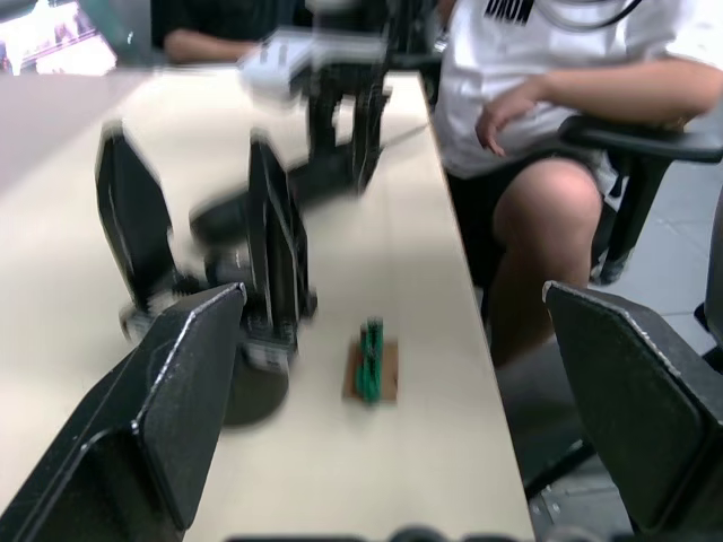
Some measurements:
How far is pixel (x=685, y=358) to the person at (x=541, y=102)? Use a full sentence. A string stretched from pixel (x=685, y=358) to the person at (x=541, y=102) would measure 78.7 centimetres.
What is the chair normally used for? Sitting on
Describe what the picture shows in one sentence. A gripper's dark jaws frame a pale table holding a small green-and-tan item and a black robot arm, with a seated person in a white shirt alongside and another person partly visible in the background.
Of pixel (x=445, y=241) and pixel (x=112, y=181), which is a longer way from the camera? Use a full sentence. Of pixel (x=445, y=241) and pixel (x=112, y=181), the one with the larger depth is pixel (x=445, y=241).
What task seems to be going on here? Probably robot arms handling a small object
